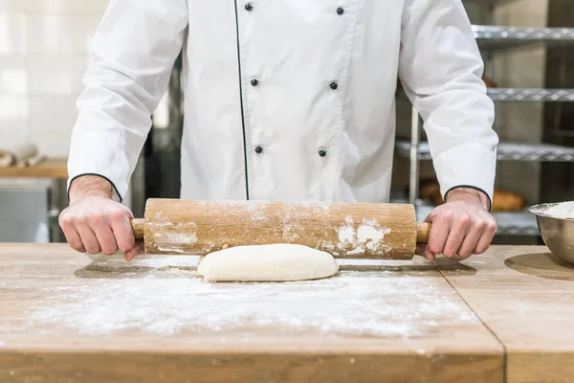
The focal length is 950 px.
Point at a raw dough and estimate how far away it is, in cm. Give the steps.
Location: (267, 263)
Endpoints: (199, 265), (336, 262)
Span in pixels = √((336 − 199)² + (265 − 262)²) = 137 px
True span ≈ 18.7 cm
Depth = focal length × true span ÷ span in pixels = 950 × 18.7 ÷ 137 = 129.7 cm
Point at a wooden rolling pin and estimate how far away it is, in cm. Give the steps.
Location: (281, 227)
Endpoints: (132, 224), (428, 230)
Span in pixels = √((428 − 132)² + (230 − 224)²) = 296 px
True span ≈ 42.3 cm
Depth = focal length × true span ÷ span in pixels = 950 × 42.3 ÷ 296 = 135.8 cm
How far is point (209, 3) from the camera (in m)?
1.640
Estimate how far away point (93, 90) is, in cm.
157.7
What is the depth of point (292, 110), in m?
1.650
